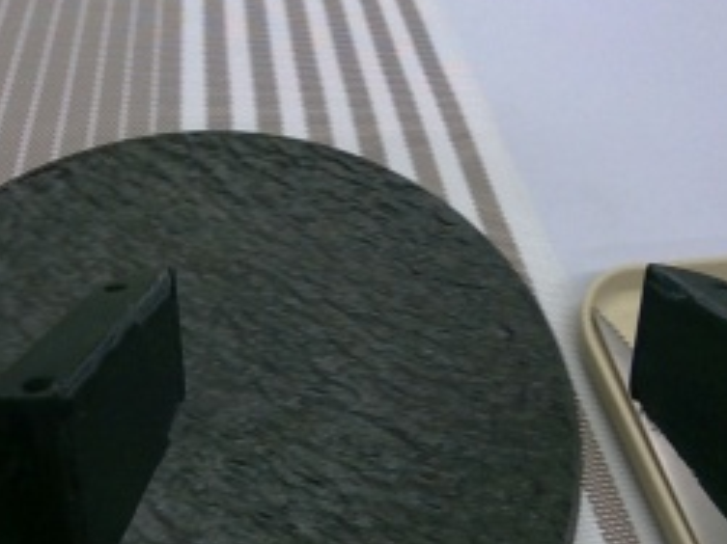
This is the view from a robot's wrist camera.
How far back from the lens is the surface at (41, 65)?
29 centimetres
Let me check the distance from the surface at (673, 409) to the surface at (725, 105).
34 centimetres
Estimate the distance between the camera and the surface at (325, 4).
37 centimetres
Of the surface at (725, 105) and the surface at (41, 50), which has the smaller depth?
the surface at (41, 50)
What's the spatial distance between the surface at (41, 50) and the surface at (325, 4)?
16 centimetres
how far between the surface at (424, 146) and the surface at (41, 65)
18 centimetres
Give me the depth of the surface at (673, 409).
9 centimetres
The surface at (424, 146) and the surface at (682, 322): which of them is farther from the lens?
the surface at (424, 146)
